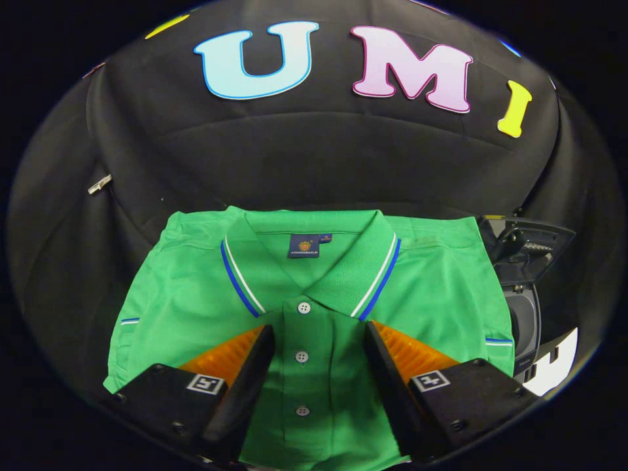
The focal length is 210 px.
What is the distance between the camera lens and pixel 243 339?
4.36 inches

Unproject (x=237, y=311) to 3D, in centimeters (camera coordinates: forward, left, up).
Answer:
(15.1, 6.0, -6.8)

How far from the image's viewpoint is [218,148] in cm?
55.1

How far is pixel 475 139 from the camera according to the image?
1.602ft

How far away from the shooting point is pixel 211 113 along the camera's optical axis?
450mm

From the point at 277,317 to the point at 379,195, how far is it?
660 millimetres

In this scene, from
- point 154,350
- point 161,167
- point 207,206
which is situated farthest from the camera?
point 207,206

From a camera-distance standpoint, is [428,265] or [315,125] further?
[315,125]

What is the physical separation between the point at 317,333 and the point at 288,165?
592mm

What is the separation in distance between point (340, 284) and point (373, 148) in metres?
0.563

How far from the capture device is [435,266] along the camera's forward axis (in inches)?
6.38

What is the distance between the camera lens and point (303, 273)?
0.170 metres

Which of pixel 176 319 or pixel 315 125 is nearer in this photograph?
pixel 176 319

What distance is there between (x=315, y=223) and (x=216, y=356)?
15.4 cm

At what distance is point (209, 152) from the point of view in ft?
1.824

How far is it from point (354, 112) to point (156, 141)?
61.3cm

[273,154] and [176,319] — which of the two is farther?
[273,154]

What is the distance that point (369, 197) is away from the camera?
717 mm

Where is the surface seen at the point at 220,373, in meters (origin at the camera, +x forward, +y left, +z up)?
(0.072, 0.044, -0.072)

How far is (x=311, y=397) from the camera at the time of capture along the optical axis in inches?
3.83

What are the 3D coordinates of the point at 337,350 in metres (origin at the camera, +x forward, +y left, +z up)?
(0.121, -0.015, -0.086)

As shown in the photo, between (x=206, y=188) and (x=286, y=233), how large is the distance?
60.9cm

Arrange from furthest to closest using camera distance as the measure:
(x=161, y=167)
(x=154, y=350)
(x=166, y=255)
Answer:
(x=161, y=167) → (x=166, y=255) → (x=154, y=350)
